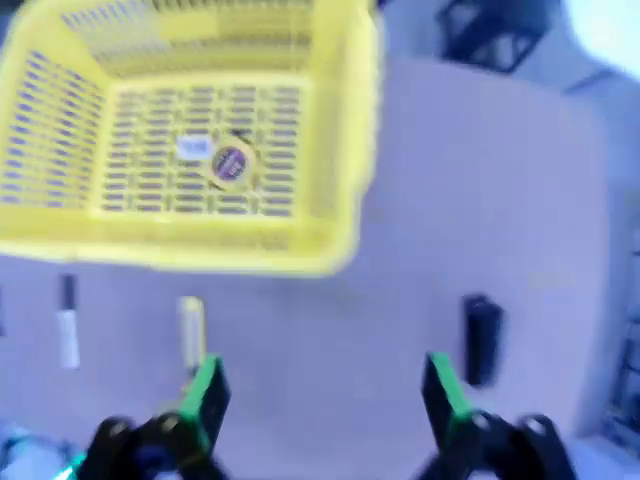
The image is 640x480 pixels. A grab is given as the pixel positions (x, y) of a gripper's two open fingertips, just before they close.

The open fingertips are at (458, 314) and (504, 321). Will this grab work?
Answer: Yes

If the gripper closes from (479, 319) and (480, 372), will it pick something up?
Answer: No

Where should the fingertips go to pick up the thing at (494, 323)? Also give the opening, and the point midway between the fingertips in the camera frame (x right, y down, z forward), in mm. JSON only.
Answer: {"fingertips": [[454, 347], [504, 343]], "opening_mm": 74, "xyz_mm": [202, 122, 417]}

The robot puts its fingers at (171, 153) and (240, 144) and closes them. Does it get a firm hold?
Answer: No

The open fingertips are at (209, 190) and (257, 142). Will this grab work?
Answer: Yes

